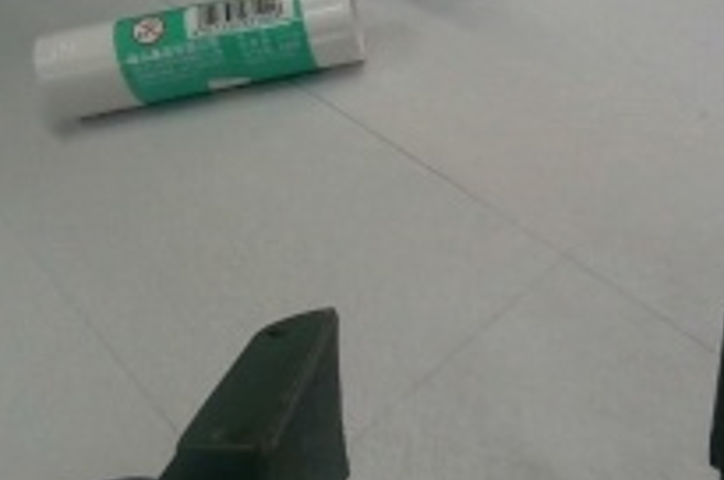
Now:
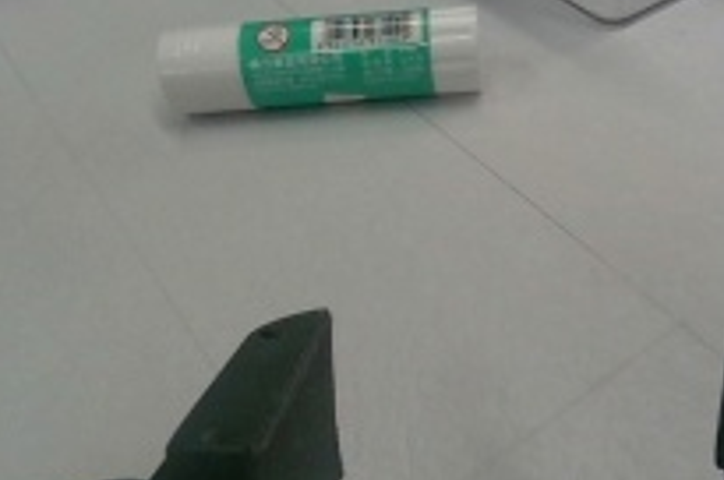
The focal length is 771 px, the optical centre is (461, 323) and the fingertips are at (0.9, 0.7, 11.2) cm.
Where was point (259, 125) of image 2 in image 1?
[147, 119]
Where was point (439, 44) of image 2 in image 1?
[312, 17]
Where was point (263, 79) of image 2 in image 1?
[143, 73]
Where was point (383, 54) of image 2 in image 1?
[258, 34]
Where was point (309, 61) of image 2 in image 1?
[186, 50]
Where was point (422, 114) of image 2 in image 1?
[306, 89]
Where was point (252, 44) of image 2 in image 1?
[128, 39]
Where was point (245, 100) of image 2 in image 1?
[131, 97]
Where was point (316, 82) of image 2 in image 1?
[197, 70]
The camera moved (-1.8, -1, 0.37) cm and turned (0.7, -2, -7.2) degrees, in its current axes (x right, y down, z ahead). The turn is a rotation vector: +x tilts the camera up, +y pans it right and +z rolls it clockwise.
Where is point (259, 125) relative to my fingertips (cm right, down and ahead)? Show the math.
In image 1: (147, 119)
Lens distortion: small
With the camera's turn undone = (147, 119) rotated by (-0.7, 2, 7.2) degrees = (206, 96)
Shift in x = 206 - 259 = -53 px
Pixels from centre = 206 - 461 = -255 px
Depth = (focal length * move right - pixels from centre * move ahead) / shift = (771 * (-1.8) - (-255) * 0.37) / (-53) = (-1387.8 - (-94.35)) / (-53) = -1293.45 / (-53) = 24.4 cm
Right of the camera = (x - centre x) * depth / focal length = (259 - 461) * 24.4 / 771 = -6.4 cm
Down from the camera = (y - centre y) * depth / focal length = (125 - 323) * 24.4 / 771 = -6.3 cm
Offset = (right, down, depth) - fingertips = (-6.4, -6.3, 24.4) - (0.9, 0.7, 11.2) = (-7.3, -7.0, 13.2) cm
Would the fingertips close on that exact spot? no
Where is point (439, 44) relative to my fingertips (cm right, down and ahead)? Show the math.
In image 1: (312, 17)
Lens distortion: small
With the camera's turn undone = (312, 17) rotated by (-0.7, 2, 7.2) degrees = (379, 15)
Shift in x = 379 - 439 = -60 px
Pixels from centre = 379 - 461 = -82 px
Depth = (focal length * move right - pixels from centre * move ahead) / shift = (771 * (-1.8) - (-82) * 0.37) / (-60) = (-1387.8 - (-30.34)) / (-60) = -1357.46 / (-60) = 22.6 cm
Right of the camera = (x - centre x) * depth / focal length = (439 - 461) * 22.6 / 771 = -0.6 cm
Down from the camera = (y - centre y) * depth / focal length = (44 - 323) * 22.6 / 771 = -8.2 cm
Offset = (right, down, depth) - fingertips = (-0.6, -8.2, 22.6) - (0.9, 0.7, 11.2) = (-1.5, -8.9, 11.4) cm
Would the fingertips close on that exact spot? no
